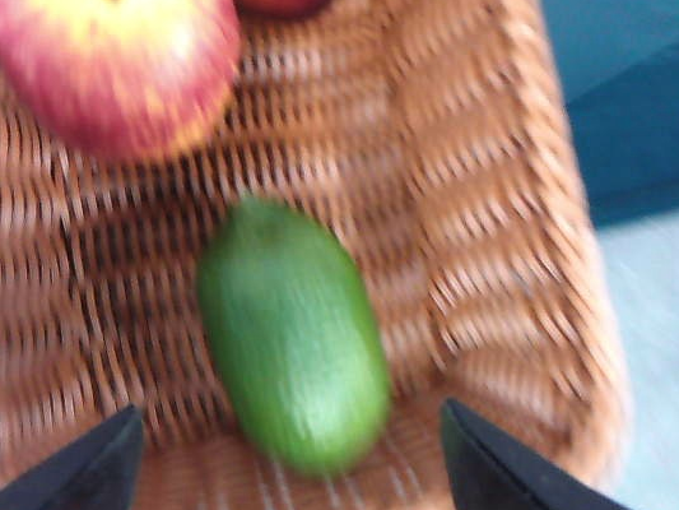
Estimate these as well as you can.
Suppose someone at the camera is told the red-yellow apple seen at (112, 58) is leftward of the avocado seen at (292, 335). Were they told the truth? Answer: Yes.
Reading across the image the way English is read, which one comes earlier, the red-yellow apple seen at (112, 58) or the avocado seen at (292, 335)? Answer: The red-yellow apple.
